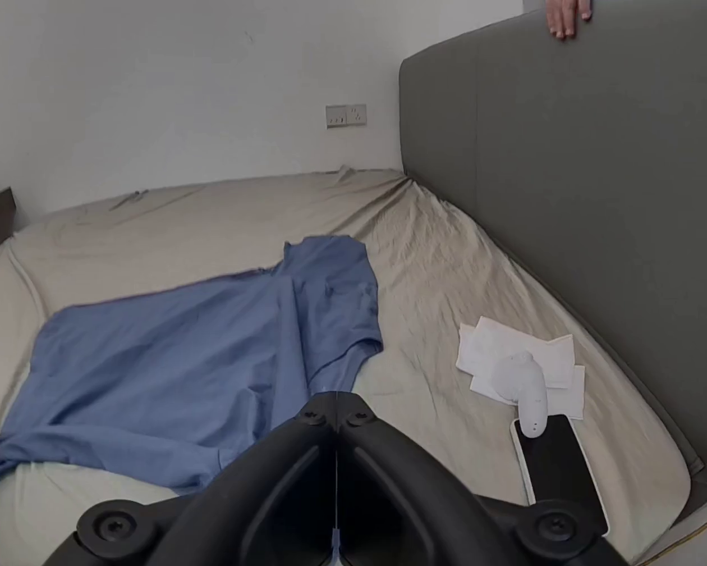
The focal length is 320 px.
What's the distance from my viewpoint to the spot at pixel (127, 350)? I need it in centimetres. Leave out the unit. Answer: 41.4
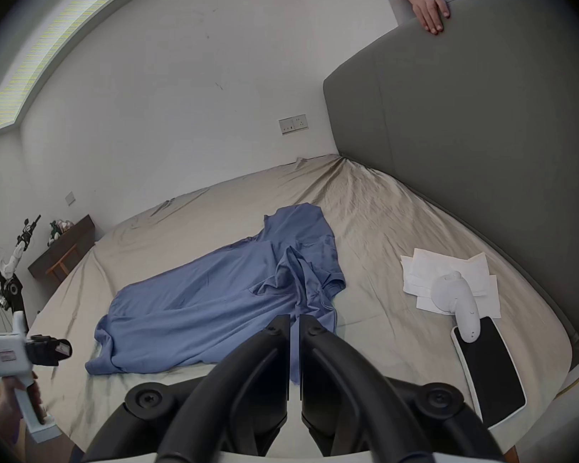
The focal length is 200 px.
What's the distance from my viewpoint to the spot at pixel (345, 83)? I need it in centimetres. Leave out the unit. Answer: 73.8
